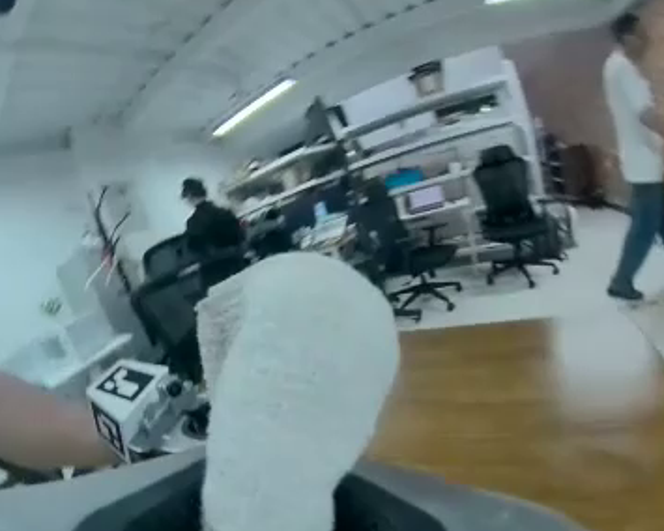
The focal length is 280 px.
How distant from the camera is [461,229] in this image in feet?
11.12

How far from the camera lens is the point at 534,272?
2412mm

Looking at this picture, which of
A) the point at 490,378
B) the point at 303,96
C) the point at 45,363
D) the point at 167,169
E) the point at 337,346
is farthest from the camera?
the point at 303,96

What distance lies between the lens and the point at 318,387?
6.8cm

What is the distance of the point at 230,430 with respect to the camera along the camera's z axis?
0.209 feet

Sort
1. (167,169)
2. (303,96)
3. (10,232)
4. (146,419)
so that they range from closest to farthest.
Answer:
(146,419) → (10,232) → (167,169) → (303,96)

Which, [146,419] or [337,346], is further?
[146,419]

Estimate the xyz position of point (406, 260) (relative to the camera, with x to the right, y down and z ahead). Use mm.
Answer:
(605, -43, 2334)

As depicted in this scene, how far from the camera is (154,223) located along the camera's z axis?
2697 mm

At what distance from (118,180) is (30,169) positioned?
0.90 m

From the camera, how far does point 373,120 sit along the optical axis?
3.16 meters

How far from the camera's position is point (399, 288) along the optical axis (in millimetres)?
2849

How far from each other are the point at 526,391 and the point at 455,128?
3.13 m

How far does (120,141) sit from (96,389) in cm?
345.8

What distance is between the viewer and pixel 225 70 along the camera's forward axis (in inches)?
104.41

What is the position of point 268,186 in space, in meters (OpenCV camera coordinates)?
(-0.902, -1.186, 4.077)

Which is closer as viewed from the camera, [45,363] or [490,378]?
[490,378]

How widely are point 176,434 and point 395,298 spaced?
2651mm

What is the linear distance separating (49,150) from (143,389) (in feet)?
10.81

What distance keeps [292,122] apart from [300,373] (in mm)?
4592

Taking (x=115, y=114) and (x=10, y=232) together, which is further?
(x=115, y=114)

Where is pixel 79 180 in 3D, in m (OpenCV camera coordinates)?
(-2.436, -0.958, 2.115)

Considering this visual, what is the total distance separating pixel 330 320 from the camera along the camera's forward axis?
7.1cm
